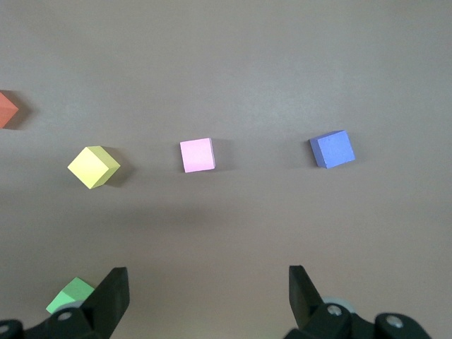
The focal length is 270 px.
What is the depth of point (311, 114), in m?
0.584
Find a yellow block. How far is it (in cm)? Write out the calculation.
Pixel: (93, 167)
Endpoints: (79, 180), (107, 152)
Size in pixels = sqrt((107 - 79)**2 + (180 - 152)**2) = 40 px
Physical size ~ 7.9 cm
Depth = focal length * physical size / size in pixels = 270 * 7.9 / 40 = 53.3 cm
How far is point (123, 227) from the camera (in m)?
0.628
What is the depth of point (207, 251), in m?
0.632
